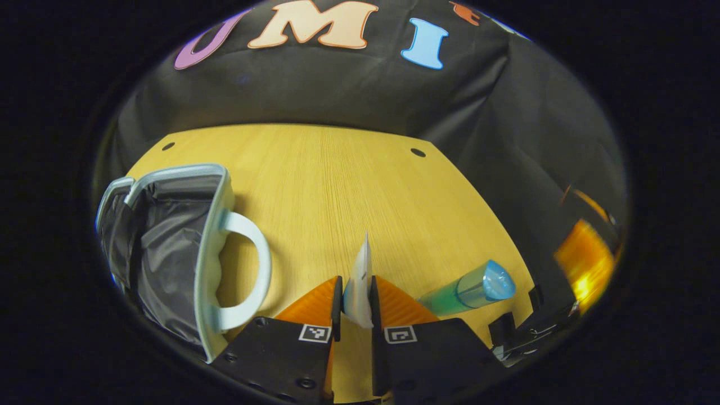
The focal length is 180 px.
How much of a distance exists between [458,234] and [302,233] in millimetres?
283

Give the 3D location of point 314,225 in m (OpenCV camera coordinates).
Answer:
(-0.067, 0.032, 0.254)

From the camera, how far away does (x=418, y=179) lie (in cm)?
41.7

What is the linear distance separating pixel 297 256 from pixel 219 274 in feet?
0.357

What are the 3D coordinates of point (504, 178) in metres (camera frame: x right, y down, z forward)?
(0.597, -0.132, 0.563)

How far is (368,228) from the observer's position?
0.902 ft

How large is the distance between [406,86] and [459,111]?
0.807 ft

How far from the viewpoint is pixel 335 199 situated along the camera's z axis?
0.301m

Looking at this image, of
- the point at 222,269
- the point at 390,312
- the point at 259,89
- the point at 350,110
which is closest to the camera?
the point at 390,312

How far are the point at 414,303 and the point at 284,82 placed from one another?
1.990 feet

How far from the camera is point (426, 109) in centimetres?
52.2

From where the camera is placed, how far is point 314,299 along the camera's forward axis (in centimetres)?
9.8

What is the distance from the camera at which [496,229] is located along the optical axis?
36.1 cm

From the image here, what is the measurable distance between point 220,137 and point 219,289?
0.466 metres

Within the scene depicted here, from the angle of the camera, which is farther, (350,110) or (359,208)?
(350,110)

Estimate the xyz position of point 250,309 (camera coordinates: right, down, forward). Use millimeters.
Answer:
(-106, 114, 122)

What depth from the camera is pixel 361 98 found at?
475 millimetres

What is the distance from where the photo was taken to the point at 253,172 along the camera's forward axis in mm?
299

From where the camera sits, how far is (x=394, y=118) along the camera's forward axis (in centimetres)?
54.3

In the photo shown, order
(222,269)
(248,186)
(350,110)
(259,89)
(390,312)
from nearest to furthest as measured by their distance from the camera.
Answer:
(390,312) < (222,269) < (248,186) < (259,89) < (350,110)

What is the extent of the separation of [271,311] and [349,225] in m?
0.177

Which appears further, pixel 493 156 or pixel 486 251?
pixel 493 156
